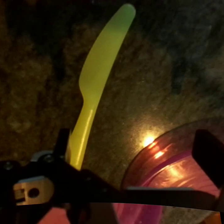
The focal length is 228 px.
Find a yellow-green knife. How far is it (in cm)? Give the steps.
Position in the image: (97, 68)
Edges: (79, 78), (104, 87)
Apparent span = √((104 − 79)² + (87 − 78)²) = 27 px
Physical span ≈ 2.3 cm
Depth = focal length × physical span / apparent span = 228 × 2.3 / 27 = 19.4 cm
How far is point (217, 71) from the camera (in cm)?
17.9
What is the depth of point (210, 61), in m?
0.18
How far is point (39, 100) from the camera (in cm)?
20.7
